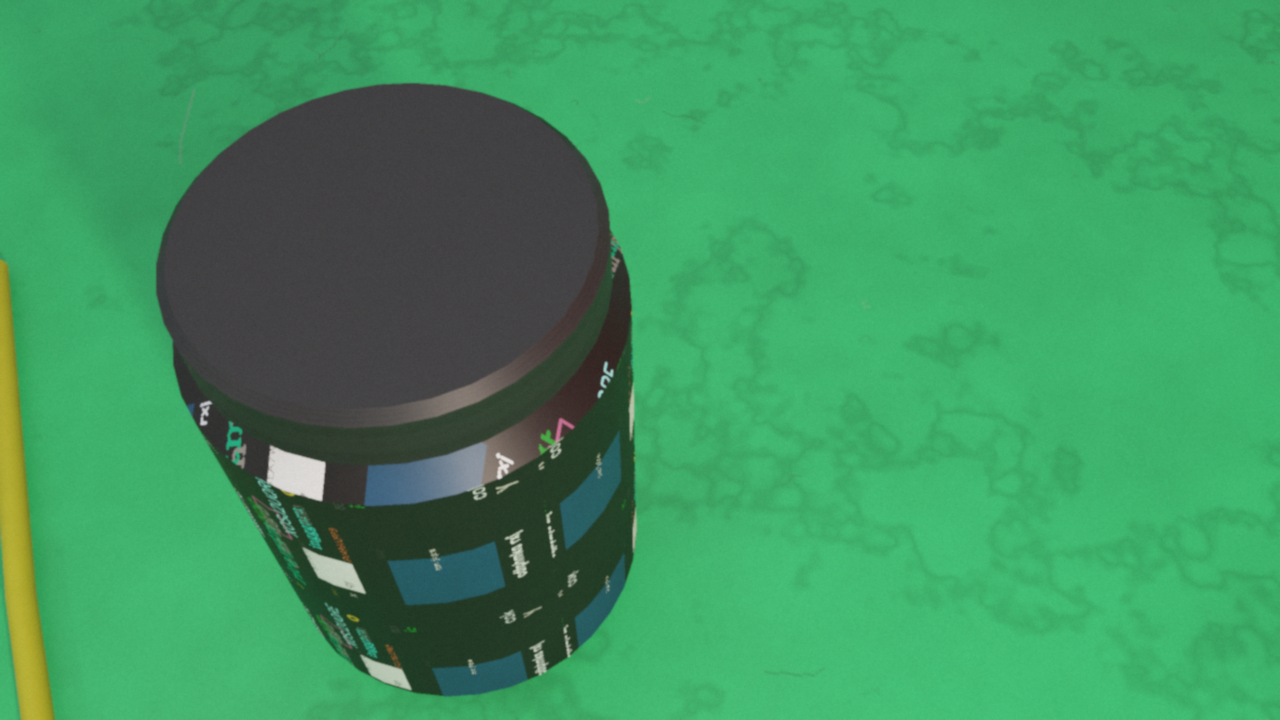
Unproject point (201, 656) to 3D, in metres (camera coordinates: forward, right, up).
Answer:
(0.269, -0.100, -0.068)

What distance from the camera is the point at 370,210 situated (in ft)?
0.638

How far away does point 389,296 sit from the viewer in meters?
0.184

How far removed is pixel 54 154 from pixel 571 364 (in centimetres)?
25.1

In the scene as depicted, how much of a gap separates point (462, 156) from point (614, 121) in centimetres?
17.3

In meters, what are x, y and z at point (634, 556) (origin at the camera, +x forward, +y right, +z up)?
(0.282, -0.001, -0.047)

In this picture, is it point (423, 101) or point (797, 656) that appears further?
point (797, 656)

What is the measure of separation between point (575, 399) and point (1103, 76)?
26.3cm

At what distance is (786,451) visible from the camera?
0.299 meters

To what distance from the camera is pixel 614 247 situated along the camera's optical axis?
0.214 metres

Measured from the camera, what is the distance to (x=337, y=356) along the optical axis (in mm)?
177

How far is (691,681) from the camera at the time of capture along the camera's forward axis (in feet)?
0.867

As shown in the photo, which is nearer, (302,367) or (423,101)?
(302,367)

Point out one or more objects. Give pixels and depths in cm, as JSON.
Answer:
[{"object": "jar", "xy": [416, 376], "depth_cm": 17.5}]

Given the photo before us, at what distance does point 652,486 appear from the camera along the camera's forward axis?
29.3 cm

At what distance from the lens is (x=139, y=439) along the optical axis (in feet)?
0.991

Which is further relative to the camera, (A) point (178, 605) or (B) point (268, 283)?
(A) point (178, 605)

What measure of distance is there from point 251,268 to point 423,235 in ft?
0.091
